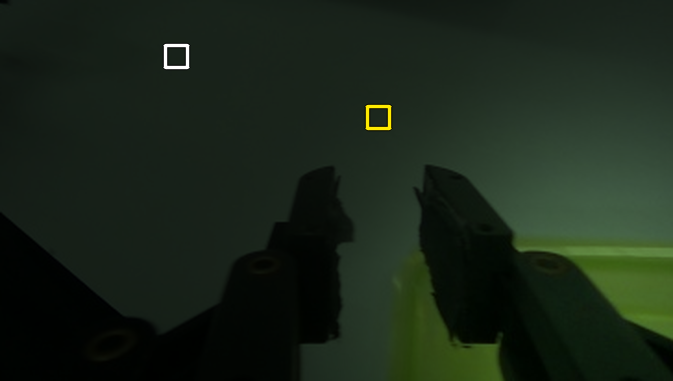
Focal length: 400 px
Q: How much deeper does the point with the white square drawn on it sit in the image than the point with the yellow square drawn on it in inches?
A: 2.7
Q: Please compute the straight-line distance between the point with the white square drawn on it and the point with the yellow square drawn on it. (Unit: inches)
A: 7.0
